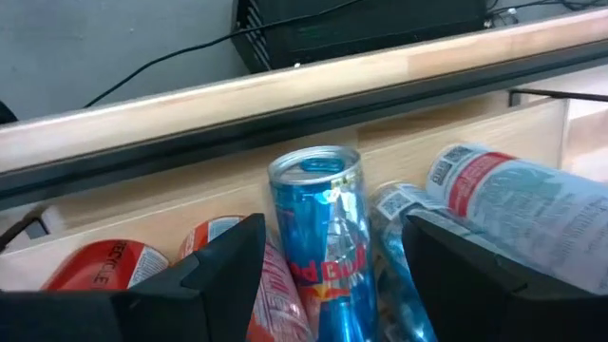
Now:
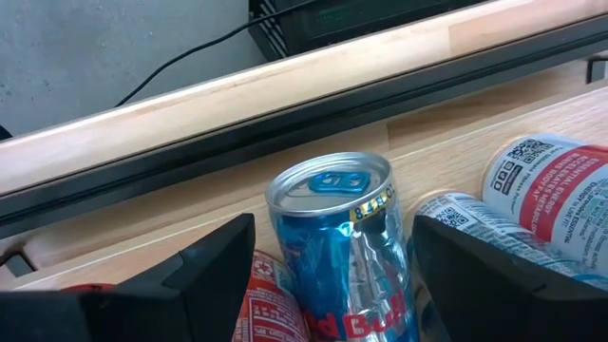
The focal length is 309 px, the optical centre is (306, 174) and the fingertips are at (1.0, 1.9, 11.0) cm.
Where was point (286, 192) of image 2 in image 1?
[283, 171]
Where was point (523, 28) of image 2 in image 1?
[463, 63]
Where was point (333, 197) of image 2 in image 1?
[319, 174]
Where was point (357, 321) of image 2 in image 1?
[331, 267]
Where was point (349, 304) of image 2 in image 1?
[326, 253]
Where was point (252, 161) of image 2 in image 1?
[249, 150]
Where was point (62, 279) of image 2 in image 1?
[76, 240]
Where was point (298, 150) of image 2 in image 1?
[288, 144]
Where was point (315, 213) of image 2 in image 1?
[306, 182]
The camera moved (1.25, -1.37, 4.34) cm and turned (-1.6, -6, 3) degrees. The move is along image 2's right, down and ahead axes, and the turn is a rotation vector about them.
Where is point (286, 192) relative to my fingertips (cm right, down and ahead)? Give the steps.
Match in image 1: (283, 171)
Lens distortion: small
Without the rotation = (283, 171) rotated by (1.6, 6, -3) degrees = (315, 163)
Shift in x = 315 − 286 = 29 px
Pixels from centre = 315 − 306 = 9 px
Depth = (focal length × move right − pixels from centre × move ahead) ÷ shift = (309 × 1.25 − 9 × 4.34) ÷ 29 = (386.25 − 39.06) ÷ 29 = 347.19 ÷ 29 = 12.0 cm
Right of the camera = (x − centre x) × depth ÷ focal length = (286 − 306) × 12.0 ÷ 309 = -0.8 cm
Down from the camera = (y − centre y) × depth ÷ focal length = (192 − 174) × 12.0 ÷ 309 = 0.7 cm
Offset = (right, down, depth) − fingertips = (-0.8, 0.7, 12.0) − (1.0, 1.9, 11.0) = (-1.8, -1.2, 1.0) cm
Between the fingers? maybe
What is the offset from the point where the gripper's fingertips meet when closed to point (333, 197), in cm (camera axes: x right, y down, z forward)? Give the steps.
Match in image 1: (319, 174)
Lens distortion: small
Without the rotation = (319, 174) rotated by (1.6, 6, -3) degrees = (351, 164)
Shift in y = 164 − 197 = -33 px
Pixels from centre = 164 − 174 = -10 px
Depth = (focal length × move down − pixels from centre × move ahead) ÷ shift = (309 × (-1.37) − (-10) × 4.34) ÷ (-33) = (-423.33 − (-43.4)) ÷ (-33) = -379.93 ÷ (-33) = 11.5 cm
Right of the camera = (x − centre x) × depth ÷ focal length = (333 − 306) × 11.5 ÷ 309 = 1.0 cm
Down from the camera = (y − centre y) × depth ÷ focal length = (197 − 174) × 11.5 ÷ 309 = 0.9 cm
Offset = (right, down, depth) − fingertips = (1.0, 0.9, 11.5) − (1.0, 1.9, 11.0) = (0.0, -1.0, 0.5) cm
Between the fingers? maybe
